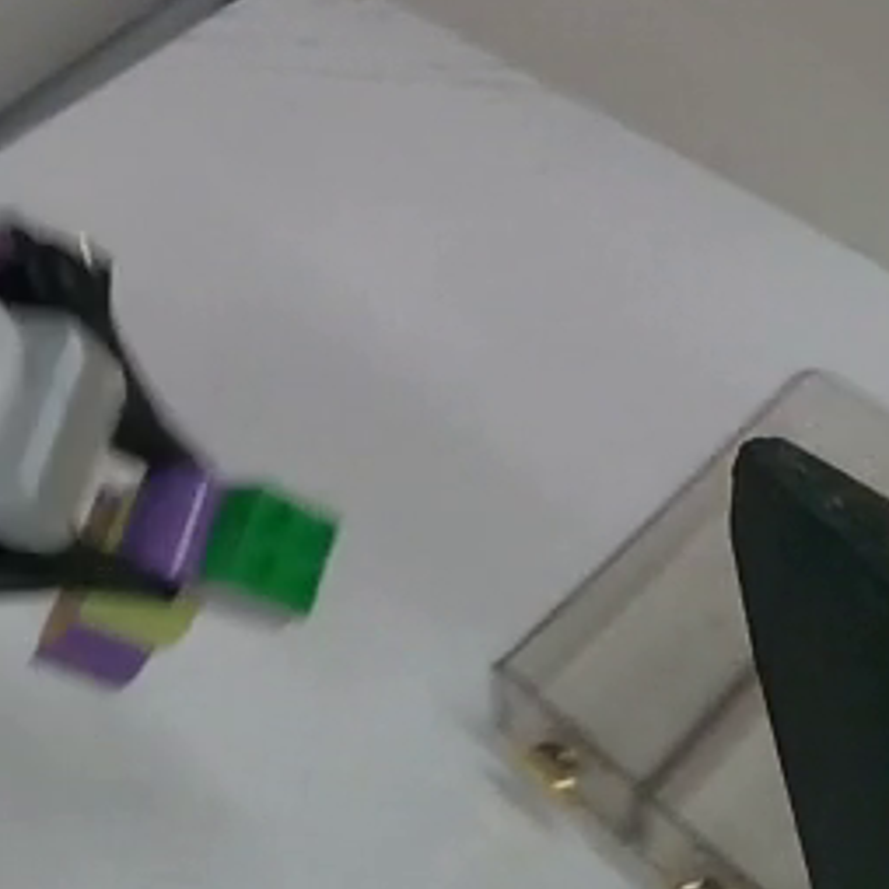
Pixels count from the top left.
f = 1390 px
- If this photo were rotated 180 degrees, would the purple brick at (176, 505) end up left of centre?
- No.
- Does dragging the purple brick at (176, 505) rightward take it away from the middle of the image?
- No.
